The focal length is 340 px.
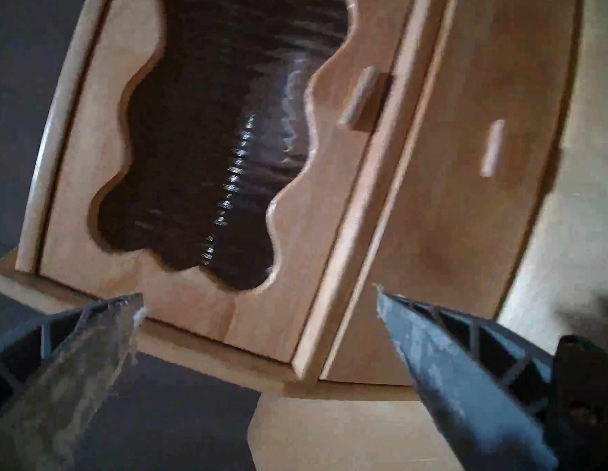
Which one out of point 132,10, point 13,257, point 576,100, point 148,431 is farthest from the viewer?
point 148,431

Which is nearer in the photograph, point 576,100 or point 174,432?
point 576,100

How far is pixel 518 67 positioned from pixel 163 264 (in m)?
0.289

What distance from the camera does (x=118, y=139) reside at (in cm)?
20.1

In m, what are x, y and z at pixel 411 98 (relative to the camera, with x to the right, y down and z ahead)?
(0.068, -0.084, 0.202)

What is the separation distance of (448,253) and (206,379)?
1.036 metres

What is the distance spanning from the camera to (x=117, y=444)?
1.001m

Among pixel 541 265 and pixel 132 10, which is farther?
pixel 541 265

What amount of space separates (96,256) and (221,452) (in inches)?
47.73

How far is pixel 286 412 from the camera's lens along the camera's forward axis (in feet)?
1.846

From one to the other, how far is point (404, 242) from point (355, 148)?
0.067 metres

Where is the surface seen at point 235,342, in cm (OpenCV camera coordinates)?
(-4.6, 7.4, 22.6)

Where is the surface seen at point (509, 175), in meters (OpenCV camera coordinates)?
(0.152, -0.042, 0.241)

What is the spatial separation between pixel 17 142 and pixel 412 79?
1040mm

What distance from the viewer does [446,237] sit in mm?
231

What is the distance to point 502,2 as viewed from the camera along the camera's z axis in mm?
203

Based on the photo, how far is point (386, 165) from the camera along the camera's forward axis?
206 millimetres

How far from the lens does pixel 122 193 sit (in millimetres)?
216

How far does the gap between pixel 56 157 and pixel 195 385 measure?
3.399ft

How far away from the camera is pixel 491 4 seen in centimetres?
20.0

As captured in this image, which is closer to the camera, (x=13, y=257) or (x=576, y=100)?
(x=13, y=257)

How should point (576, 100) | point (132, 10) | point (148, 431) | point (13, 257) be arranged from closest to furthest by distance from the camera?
point (132, 10) < point (13, 257) < point (576, 100) < point (148, 431)

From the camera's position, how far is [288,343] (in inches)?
9.03
